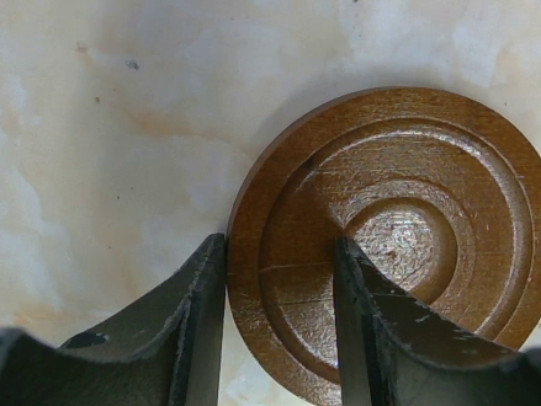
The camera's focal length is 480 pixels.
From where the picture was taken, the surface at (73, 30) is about 5.2 inches away.
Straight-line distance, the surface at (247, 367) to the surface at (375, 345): 3.8 inches.
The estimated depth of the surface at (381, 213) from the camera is 5.8 inches.
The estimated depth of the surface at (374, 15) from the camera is 5.6 inches.
